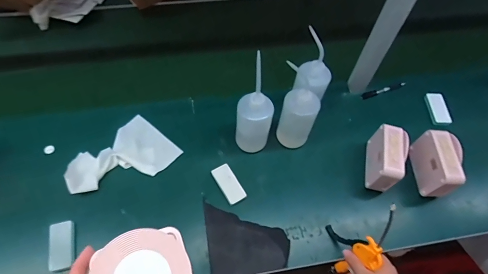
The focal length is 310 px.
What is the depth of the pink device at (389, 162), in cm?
71.2
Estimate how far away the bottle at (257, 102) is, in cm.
67.3
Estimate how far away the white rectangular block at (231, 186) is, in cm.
70.3
